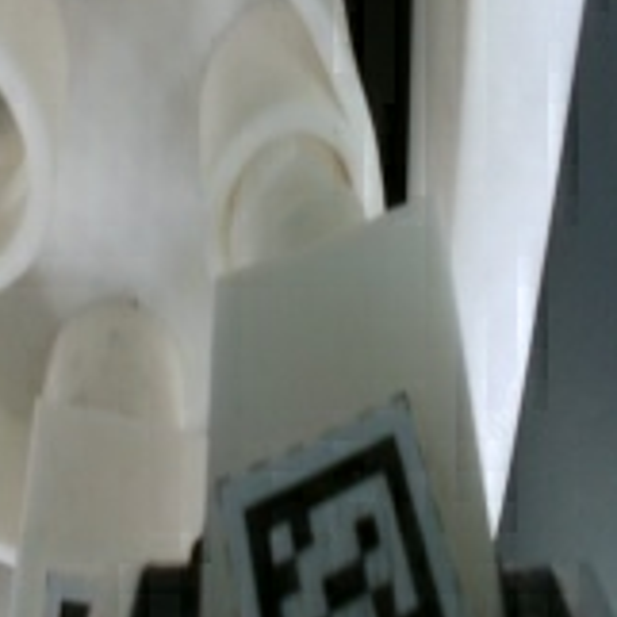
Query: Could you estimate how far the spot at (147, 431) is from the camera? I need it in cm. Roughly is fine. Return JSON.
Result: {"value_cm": 12}
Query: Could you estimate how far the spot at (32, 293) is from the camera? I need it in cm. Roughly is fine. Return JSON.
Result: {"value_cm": 13}
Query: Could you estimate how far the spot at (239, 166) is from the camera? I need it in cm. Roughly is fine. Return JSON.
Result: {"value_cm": 9}
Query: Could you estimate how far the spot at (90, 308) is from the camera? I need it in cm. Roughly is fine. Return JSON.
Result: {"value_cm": 14}
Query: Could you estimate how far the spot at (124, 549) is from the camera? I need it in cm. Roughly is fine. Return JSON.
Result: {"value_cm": 12}
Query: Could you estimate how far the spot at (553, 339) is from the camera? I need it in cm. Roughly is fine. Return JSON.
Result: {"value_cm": 19}
